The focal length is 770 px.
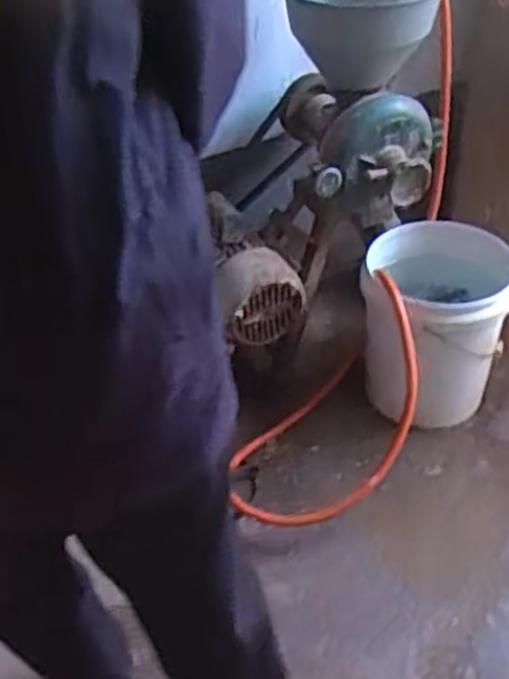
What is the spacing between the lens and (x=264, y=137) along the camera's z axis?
1.710 m

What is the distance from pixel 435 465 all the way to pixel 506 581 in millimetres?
291

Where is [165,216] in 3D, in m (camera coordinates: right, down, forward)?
(-0.072, -0.100, 0.623)

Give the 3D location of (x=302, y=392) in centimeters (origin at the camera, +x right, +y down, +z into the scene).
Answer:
(10.7, 11.8, 172.0)

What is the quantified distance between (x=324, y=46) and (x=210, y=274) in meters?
0.983

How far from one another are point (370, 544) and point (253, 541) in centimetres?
22.9

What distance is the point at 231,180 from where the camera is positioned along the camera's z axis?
178.5cm

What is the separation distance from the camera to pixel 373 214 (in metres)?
1.625

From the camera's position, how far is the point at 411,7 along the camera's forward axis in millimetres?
1329

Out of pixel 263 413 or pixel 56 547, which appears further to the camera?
pixel 263 413

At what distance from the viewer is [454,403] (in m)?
1.656

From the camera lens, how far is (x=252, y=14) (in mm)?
1607

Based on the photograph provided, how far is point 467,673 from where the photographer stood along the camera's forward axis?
131.4 centimetres

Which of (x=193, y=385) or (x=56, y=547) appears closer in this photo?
(x=193, y=385)

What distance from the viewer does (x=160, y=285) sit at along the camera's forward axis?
62.1cm

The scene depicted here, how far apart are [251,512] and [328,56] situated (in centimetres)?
92.0

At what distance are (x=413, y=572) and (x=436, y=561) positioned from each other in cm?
6.0

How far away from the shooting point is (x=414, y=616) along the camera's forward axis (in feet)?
4.539

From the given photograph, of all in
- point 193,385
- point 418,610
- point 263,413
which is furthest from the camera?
point 263,413

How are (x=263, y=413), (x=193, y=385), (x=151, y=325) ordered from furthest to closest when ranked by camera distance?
(x=263, y=413) → (x=193, y=385) → (x=151, y=325)

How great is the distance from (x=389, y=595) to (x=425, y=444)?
1.276 feet

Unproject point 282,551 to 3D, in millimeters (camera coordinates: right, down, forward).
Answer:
(54, 409, 1475)

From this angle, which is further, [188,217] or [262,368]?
[262,368]
